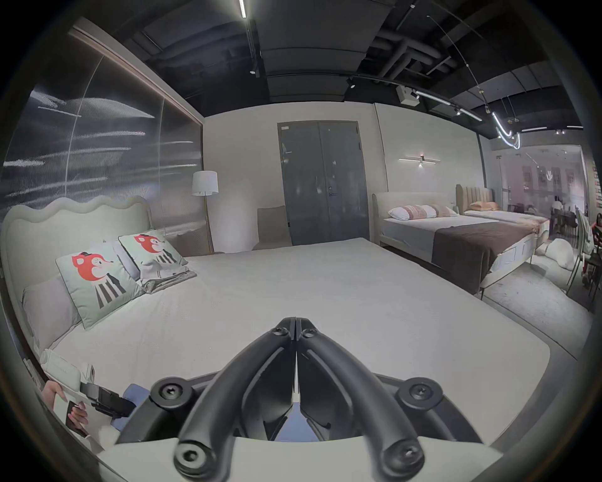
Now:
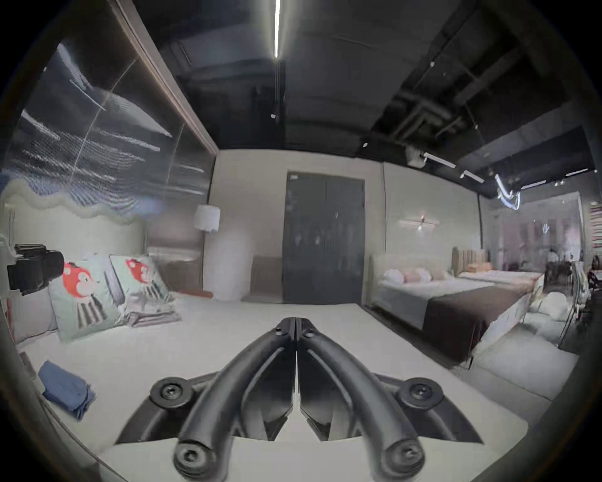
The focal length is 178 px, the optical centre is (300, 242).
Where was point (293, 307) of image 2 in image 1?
[303, 249]
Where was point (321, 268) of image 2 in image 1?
[326, 213]
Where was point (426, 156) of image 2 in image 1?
[418, 94]
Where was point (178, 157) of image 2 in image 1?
[164, 134]
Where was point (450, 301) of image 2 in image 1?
[457, 232]
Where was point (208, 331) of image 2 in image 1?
[224, 278]
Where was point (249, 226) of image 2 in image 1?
[248, 183]
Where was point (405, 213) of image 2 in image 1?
[403, 151]
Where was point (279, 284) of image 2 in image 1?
[287, 230]
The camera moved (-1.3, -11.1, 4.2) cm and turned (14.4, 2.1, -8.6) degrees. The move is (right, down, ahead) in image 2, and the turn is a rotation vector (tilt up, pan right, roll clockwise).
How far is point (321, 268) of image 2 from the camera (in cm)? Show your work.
Same point in image 1: (326, 213)
Lens distortion: small
Corrected for the turn = (326, 213) rotated by (-14.4, -2.1, 8.6) degrees = (320, 262)
Shift in y = 262 - 268 = -6 px, too small to triangulate
Estimated depth ~ 299.2 cm
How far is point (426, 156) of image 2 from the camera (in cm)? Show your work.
Same point in image 1: (418, 94)
Lens distortion: too large to triangulate
Estimated depth ~ 242.5 cm
